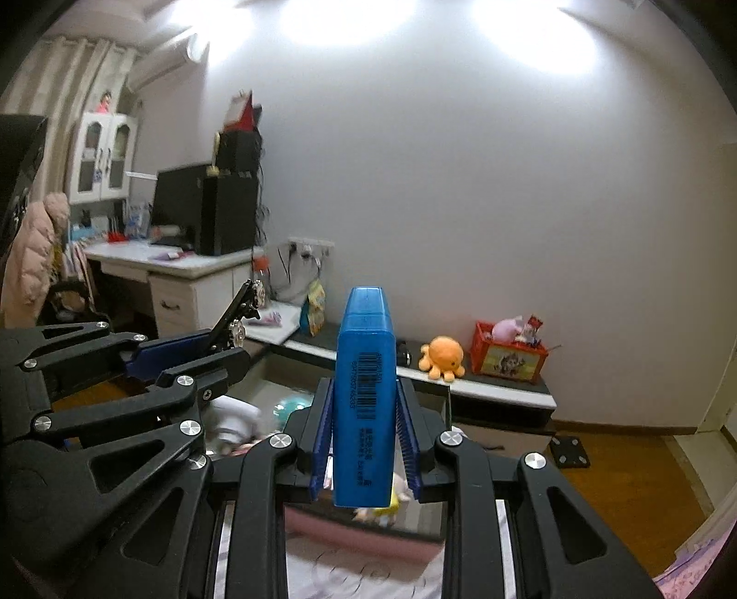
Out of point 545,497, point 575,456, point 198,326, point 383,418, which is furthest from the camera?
point 575,456

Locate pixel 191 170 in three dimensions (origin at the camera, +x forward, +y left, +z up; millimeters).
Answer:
(1196, 937, 708)

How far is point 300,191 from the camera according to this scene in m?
1.284

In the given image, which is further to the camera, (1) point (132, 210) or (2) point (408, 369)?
(1) point (132, 210)

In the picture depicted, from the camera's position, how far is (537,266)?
114.7 centimetres

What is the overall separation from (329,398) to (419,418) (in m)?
0.034

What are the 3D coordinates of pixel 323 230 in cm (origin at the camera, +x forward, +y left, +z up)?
(131.3, 21.4, 33.0)

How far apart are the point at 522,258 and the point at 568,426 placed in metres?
1.072

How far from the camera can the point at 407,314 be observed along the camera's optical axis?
133.6 centimetres

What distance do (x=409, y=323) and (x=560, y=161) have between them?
109.6 cm

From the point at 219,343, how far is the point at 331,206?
122.8 cm

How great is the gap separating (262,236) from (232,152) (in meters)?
0.484

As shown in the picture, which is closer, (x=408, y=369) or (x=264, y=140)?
(x=408, y=369)

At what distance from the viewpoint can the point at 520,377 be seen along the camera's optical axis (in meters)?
1.073

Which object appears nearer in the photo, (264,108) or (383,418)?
(383,418)

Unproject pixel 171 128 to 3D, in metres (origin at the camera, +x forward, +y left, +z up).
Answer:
(1.339, 1.338, 1.204)

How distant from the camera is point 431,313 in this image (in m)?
1.310

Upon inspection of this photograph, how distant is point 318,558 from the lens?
0.163m

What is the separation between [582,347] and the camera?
1178 millimetres

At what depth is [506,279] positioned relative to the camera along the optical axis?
1196mm

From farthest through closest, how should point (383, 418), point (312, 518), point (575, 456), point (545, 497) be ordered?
point (575, 456), point (312, 518), point (383, 418), point (545, 497)

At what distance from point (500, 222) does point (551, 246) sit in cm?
28.0

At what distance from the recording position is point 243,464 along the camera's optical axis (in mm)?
62
